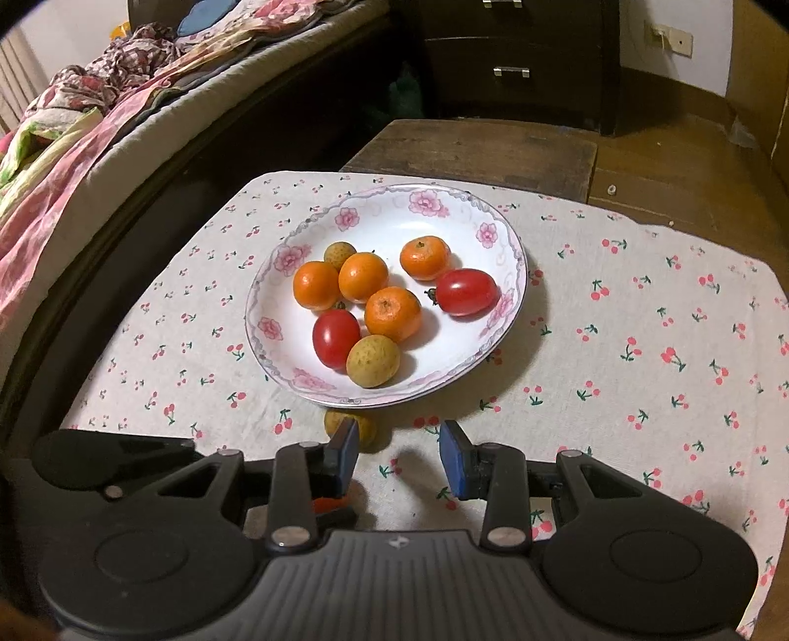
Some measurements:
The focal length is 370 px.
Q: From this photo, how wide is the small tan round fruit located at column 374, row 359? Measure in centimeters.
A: 3.1 cm
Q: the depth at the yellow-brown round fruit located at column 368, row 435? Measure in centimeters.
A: 19.5 cm
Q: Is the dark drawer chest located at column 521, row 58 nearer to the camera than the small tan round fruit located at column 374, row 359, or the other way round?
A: the small tan round fruit
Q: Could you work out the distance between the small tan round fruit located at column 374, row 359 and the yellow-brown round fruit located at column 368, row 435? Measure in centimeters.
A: 4.1 cm
